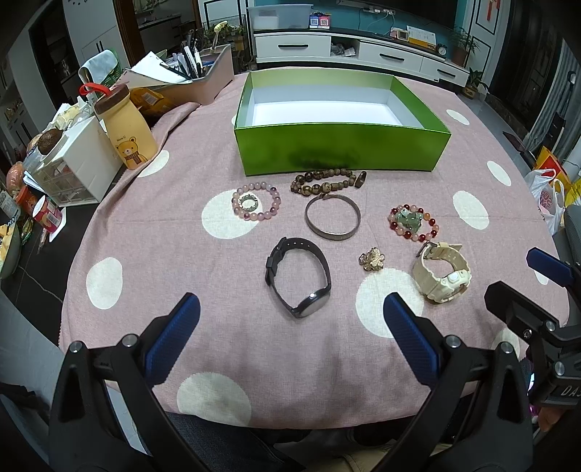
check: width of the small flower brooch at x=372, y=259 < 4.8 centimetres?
Yep
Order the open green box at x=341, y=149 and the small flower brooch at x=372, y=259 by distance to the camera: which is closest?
The small flower brooch
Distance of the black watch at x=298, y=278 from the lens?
20.9 centimetres
